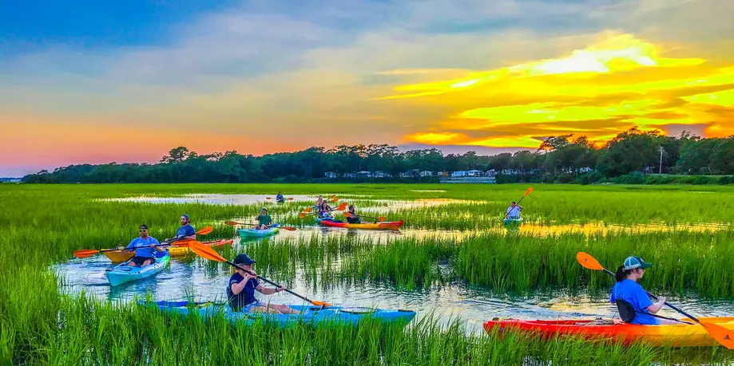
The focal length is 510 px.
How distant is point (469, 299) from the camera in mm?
9766

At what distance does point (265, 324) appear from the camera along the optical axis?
6586 millimetres

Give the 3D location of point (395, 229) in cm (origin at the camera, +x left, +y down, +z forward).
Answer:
(-119, 192, 2097)

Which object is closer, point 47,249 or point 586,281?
point 586,281

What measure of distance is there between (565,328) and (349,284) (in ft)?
17.2

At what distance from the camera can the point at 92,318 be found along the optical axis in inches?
271

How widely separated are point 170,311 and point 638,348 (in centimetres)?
613

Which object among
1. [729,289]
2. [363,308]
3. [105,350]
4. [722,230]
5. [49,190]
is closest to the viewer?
[105,350]

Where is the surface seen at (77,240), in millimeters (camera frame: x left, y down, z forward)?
(8778, 1746, 15352)

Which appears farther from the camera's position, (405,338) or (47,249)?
(47,249)

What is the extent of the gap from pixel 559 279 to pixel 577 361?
5417 mm

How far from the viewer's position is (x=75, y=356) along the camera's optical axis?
5.29m

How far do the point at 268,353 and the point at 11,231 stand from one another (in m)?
14.6

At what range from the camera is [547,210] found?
29.6 m

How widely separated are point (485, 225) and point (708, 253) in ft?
35.0

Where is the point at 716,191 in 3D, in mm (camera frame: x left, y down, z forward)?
(-35076, 883, 50812)

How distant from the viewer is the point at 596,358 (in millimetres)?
5664

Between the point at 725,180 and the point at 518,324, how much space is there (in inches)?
3403

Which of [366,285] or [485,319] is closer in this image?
[485,319]

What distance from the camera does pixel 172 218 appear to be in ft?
78.1

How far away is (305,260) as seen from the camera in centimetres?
1339

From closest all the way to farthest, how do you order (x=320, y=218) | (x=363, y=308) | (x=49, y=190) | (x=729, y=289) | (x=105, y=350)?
(x=105, y=350)
(x=363, y=308)
(x=729, y=289)
(x=320, y=218)
(x=49, y=190)

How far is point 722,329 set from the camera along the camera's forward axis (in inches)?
253
